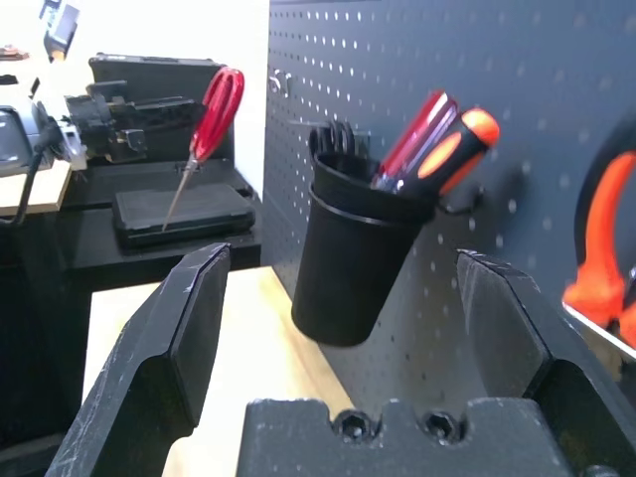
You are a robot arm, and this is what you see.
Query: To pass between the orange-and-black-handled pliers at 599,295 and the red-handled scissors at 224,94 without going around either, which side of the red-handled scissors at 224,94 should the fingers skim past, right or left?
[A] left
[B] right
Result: B
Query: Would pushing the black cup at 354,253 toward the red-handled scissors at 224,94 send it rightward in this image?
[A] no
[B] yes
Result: A
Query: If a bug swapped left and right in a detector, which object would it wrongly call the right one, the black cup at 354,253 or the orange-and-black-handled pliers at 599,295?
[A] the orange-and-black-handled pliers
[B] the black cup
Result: B
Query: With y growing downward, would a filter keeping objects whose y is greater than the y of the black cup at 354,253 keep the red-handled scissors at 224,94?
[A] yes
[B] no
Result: B
